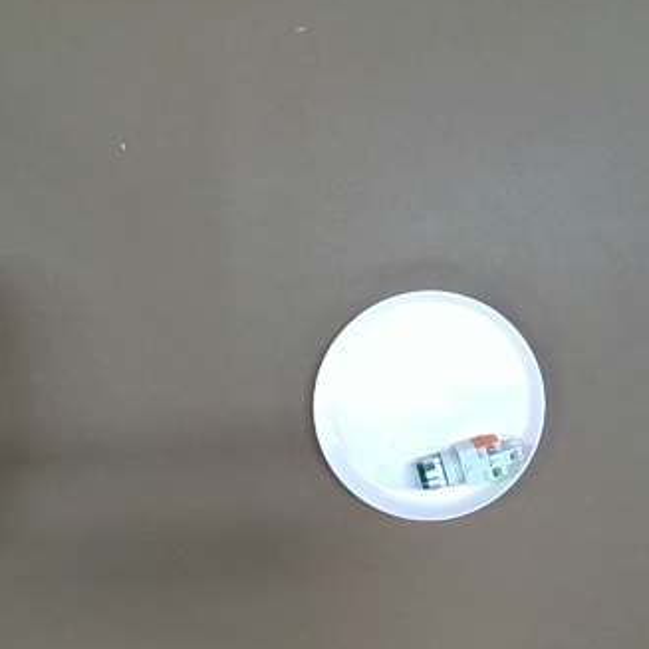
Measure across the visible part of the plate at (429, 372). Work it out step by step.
Actual span ≈ 18.6 cm
Opposite edges: (314, 405), (544, 405)
Span in pixels = 544 − 314 = 230 px
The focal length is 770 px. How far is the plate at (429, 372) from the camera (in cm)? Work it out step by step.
Distance = focal length × actual span / span in pixels = 770 × 18.6 / 230 = 62.3 cm
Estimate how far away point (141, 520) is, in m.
0.645
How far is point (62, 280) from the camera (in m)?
0.623
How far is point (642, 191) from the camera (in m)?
0.611
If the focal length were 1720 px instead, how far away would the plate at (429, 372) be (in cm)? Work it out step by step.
Distance = focal length × actual span / span in pixels = 1720 × 18.6 / 230 = 139.1 cm
